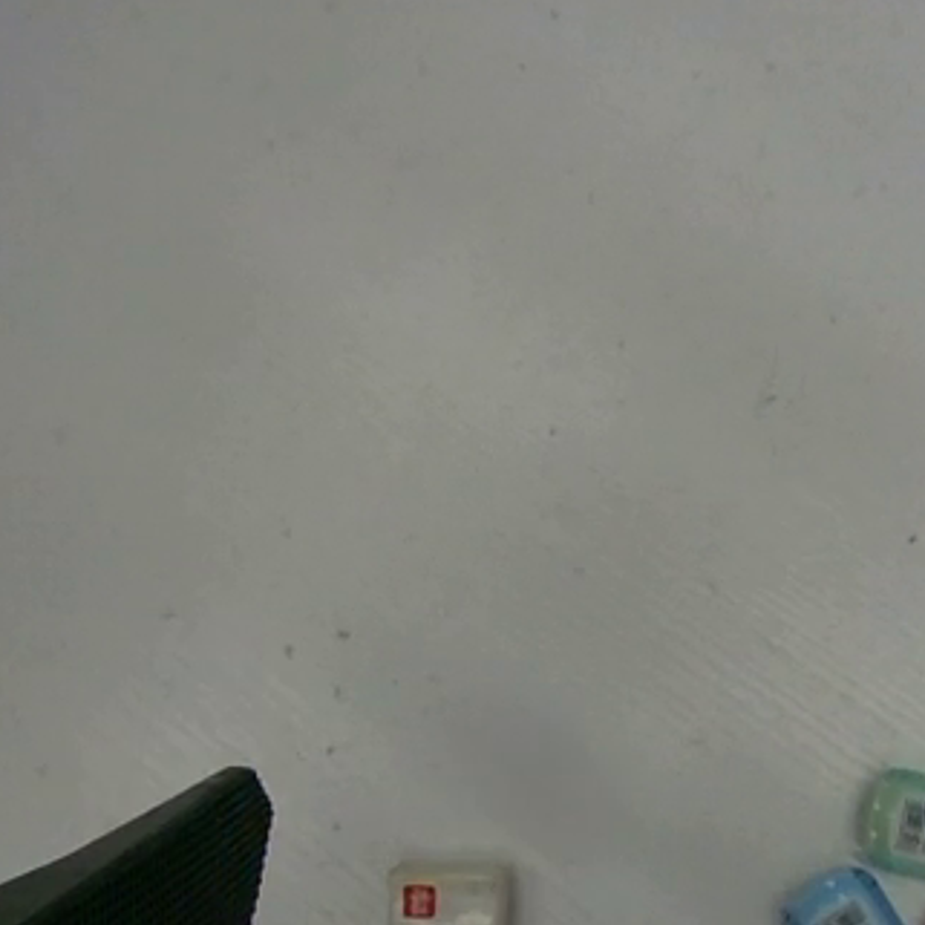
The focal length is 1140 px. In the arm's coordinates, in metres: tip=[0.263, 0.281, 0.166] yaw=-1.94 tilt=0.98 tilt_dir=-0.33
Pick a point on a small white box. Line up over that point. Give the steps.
Small white box: pixel (448, 923)
Going straight down, the gripper lands at: (641, 759)
Gap right in the picture ≈ -0.049 m
Gap up in the picture ≈ -0.042 m
Picture right, in the arm's axes = (cos(yaw), sin(yaw)) = (cos(-1.94), sin(-1.94)) = (-0.361, -0.933)
Picture up, in the arm's axes = (-sin(yaw), cos(yaw)) = (0.933, -0.361)
Move = gap right · picture right + gap up · picture up = -0.049 · (-0.361, -0.933) + (-0.042) · (0.933, -0.361) = (-0.021, 0.061) m
Goal = tip + move = (0.263, 0.281) + (-0.021, 0.061) = (0.242, 0.342) m
Length of the move = √((-0.021)² + 0.061²) = 0.065 m
Lined up before the move (within 0.02 m)? 0.065 ≥ 0.02, so no
